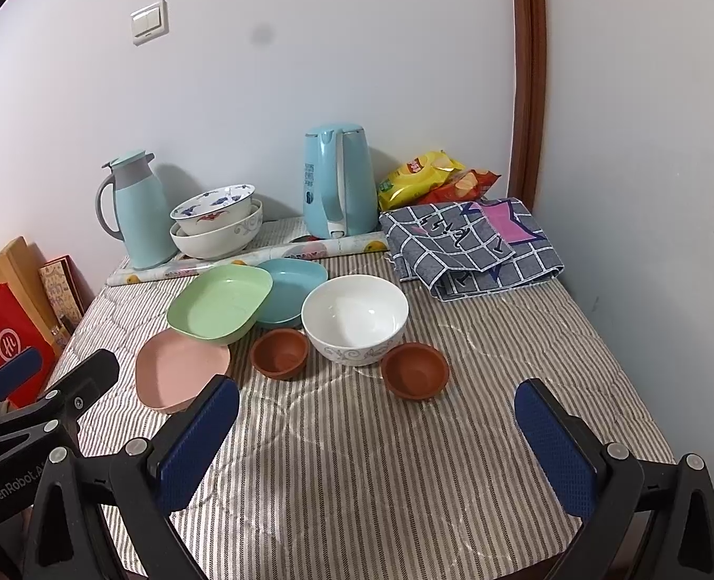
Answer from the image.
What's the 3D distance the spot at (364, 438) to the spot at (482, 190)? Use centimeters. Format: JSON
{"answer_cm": 44}
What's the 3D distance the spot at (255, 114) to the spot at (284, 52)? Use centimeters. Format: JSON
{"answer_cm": 14}
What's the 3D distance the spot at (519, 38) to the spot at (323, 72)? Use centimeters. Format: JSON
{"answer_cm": 43}
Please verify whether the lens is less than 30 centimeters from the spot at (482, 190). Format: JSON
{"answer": false}
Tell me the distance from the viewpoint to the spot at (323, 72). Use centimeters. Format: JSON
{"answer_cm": 54}
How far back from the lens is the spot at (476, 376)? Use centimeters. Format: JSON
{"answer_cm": 35}
